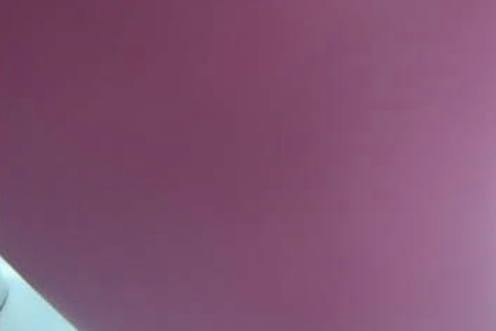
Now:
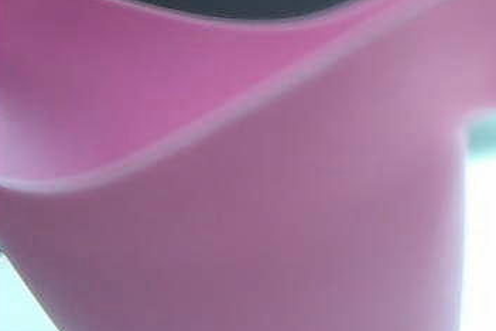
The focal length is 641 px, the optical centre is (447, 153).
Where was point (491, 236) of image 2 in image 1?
out of view
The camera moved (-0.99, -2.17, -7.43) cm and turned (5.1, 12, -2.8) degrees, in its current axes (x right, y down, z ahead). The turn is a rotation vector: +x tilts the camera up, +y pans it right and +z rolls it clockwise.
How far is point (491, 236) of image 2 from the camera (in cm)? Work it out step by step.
Match in image 1: out of view, so can't triangulate
Estimated depth: about 41.3 cm
